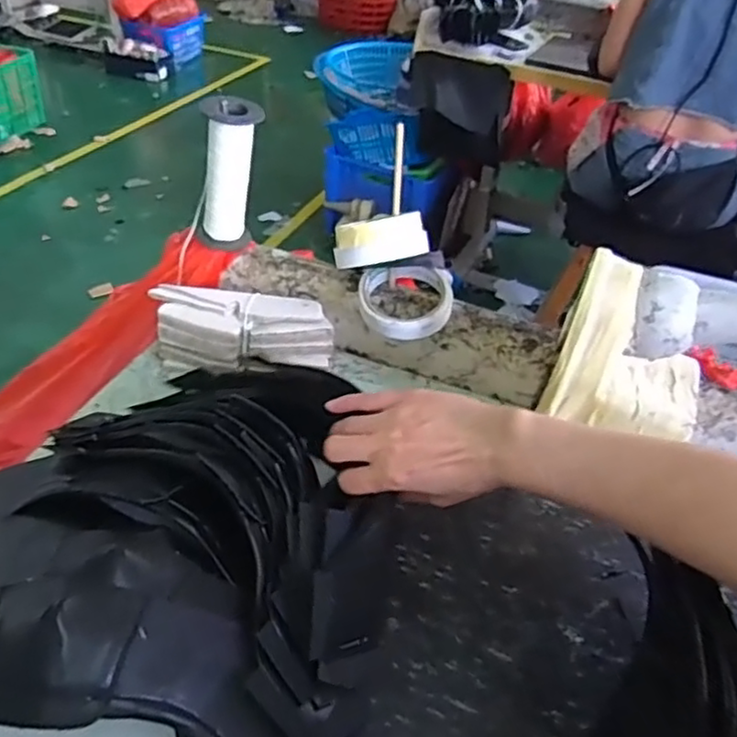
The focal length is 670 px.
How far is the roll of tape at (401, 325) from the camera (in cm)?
67.7
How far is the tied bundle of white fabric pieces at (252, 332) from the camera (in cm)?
69.0
